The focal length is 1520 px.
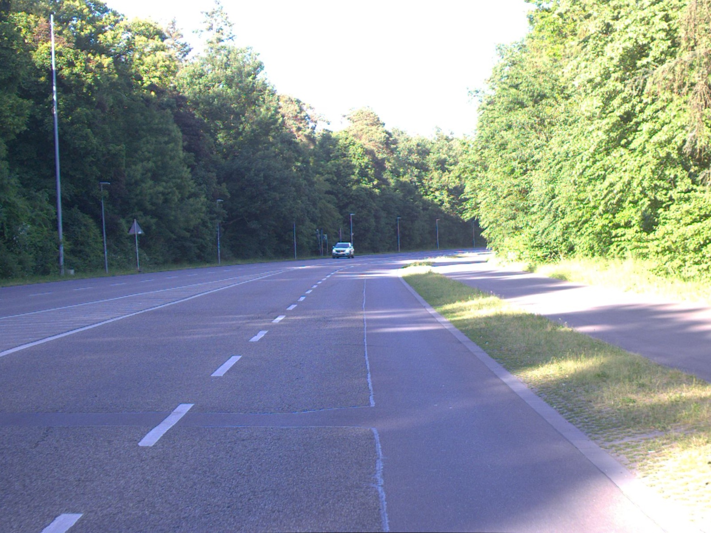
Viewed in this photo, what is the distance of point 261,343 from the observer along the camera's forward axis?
901 inches

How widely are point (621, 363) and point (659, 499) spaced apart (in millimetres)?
9024

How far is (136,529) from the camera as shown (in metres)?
8.24

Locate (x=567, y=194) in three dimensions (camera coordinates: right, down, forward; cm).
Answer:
(878, -294, 6294)

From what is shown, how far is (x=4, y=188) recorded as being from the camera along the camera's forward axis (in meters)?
69.3

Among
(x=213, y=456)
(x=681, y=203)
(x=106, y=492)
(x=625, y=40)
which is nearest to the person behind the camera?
(x=106, y=492)

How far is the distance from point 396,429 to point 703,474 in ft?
10.8

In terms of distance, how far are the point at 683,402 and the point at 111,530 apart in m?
7.32

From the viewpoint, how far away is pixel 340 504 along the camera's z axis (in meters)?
9.06

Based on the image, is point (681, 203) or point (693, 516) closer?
point (693, 516)

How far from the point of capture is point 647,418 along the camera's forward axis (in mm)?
13231

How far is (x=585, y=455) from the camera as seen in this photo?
11.3 meters

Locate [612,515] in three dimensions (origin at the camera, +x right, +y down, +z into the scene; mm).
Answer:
(1494, 1436, 8848)

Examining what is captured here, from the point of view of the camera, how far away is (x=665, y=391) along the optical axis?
1534 centimetres

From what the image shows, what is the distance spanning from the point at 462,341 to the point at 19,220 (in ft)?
163

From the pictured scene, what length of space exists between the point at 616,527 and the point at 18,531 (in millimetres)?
3263

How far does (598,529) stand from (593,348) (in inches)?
502

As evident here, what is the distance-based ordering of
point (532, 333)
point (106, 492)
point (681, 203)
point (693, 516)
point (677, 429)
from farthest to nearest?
point (681, 203) → point (532, 333) → point (677, 429) → point (106, 492) → point (693, 516)

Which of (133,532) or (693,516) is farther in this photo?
(693,516)

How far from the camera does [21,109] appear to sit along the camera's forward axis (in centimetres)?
6056

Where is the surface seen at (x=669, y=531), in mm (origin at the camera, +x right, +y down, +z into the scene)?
(1742, 1463, 8444)

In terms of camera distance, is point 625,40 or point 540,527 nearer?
point 540,527

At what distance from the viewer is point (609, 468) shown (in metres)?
10.7
